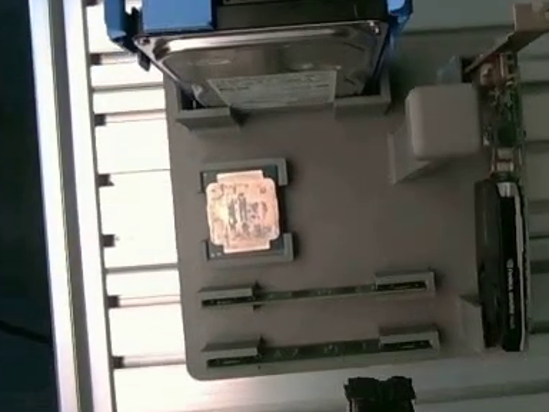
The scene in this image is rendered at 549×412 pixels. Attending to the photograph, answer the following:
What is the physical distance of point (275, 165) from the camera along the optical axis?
353mm

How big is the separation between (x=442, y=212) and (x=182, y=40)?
20.3cm

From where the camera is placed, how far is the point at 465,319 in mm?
338

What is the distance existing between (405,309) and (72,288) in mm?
218

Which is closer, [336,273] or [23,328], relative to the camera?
[336,273]

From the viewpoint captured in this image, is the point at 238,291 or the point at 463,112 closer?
the point at 463,112

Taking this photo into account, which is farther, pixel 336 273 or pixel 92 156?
pixel 92 156

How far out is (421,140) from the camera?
0.729 feet

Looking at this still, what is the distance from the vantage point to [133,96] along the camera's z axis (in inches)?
15.11

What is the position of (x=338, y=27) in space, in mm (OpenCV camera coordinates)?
(25, -69, 218)

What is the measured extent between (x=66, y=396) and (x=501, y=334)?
27.9cm

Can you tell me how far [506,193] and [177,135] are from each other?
0.681ft

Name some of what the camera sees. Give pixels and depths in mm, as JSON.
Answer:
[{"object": "processor chip", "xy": [242, 211], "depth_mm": 352}]

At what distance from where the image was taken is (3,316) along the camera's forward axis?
49.46 inches

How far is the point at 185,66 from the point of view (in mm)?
248

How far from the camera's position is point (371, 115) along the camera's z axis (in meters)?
0.356

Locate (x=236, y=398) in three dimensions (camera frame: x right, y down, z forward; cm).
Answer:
(-2.4, 12.6, 37.2)

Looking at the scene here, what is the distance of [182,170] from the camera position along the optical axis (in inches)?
14.64
